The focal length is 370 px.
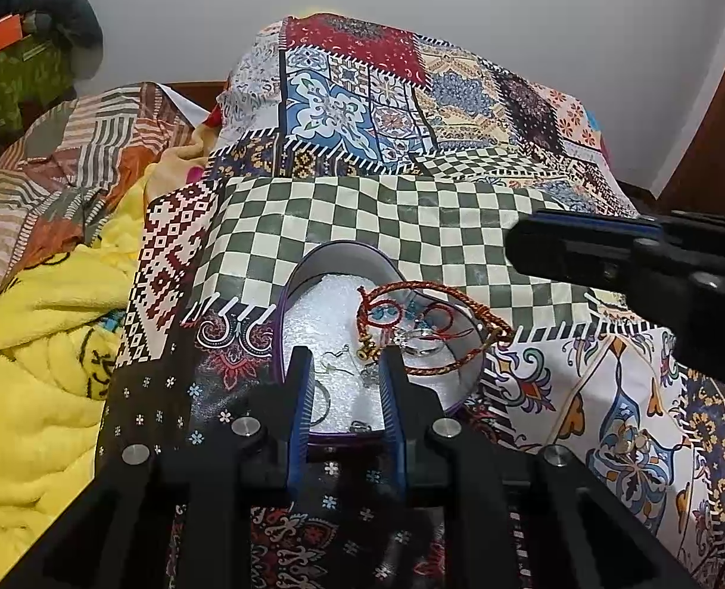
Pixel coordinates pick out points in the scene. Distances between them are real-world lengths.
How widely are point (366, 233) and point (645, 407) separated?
231 mm

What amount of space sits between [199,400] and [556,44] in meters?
1.656

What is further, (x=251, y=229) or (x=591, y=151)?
(x=591, y=151)

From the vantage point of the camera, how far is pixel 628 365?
197 millimetres

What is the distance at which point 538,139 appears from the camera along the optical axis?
1.783 feet

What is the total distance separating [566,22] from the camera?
3.261 ft

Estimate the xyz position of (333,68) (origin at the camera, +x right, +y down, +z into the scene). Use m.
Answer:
(-0.037, -0.304, 0.426)

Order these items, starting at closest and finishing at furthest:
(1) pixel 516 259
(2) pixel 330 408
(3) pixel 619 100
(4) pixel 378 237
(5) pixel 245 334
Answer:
(1) pixel 516 259, (2) pixel 330 408, (5) pixel 245 334, (4) pixel 378 237, (3) pixel 619 100

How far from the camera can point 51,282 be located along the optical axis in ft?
0.664

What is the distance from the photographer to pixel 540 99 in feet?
1.895

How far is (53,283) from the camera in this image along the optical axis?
20.2cm

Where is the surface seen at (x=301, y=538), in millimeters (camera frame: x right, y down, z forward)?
(-24, 104, 128)

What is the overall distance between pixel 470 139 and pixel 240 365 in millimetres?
437

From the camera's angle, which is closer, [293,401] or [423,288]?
[293,401]

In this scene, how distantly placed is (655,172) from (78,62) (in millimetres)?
3057

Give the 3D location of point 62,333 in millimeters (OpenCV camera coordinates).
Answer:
(-213, 33, 197)

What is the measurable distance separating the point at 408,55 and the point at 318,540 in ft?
2.127

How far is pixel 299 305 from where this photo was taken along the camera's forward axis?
17.0 cm

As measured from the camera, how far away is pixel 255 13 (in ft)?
3.088

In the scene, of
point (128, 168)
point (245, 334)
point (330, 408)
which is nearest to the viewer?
point (330, 408)

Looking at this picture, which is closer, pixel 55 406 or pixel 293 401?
pixel 293 401

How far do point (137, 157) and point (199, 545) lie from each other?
2.334 ft

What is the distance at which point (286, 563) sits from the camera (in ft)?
0.400
